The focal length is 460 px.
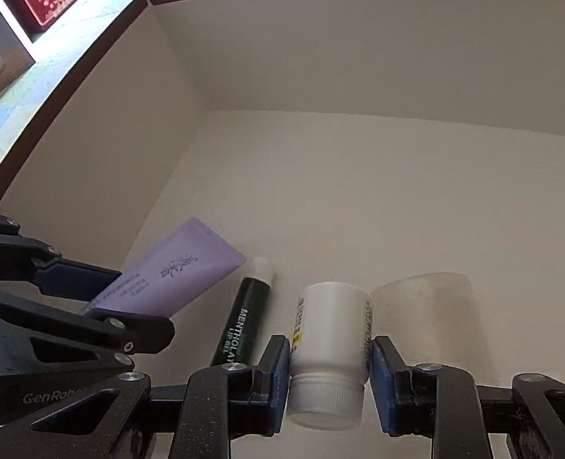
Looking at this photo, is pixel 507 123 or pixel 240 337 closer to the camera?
pixel 240 337

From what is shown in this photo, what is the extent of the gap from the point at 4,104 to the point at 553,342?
64.5cm

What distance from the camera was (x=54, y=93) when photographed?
0.236 metres

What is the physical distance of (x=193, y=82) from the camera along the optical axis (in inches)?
13.35

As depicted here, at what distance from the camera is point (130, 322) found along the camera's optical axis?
0.188m

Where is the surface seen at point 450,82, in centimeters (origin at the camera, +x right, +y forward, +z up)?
(9.7, 25.3, 8.8)

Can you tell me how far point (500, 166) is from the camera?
0.254 metres

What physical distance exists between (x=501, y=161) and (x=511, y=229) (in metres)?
0.048

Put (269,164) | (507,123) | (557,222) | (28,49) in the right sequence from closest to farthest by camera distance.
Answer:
(557,222) → (507,123) → (269,164) → (28,49)

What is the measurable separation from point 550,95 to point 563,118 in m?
0.020

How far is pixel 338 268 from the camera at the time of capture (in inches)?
9.99

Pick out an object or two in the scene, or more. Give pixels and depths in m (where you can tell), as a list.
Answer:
- clear cup [428, 309]
- white bottle [329, 353]: 0.127 m

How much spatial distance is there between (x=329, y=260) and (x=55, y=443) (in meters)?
0.206

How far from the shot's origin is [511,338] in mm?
203

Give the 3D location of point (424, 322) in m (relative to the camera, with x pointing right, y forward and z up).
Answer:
(0.065, 0.205, -0.043)

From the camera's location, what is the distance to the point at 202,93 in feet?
1.143

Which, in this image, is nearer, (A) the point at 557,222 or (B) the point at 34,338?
(B) the point at 34,338

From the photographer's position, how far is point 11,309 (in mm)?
136
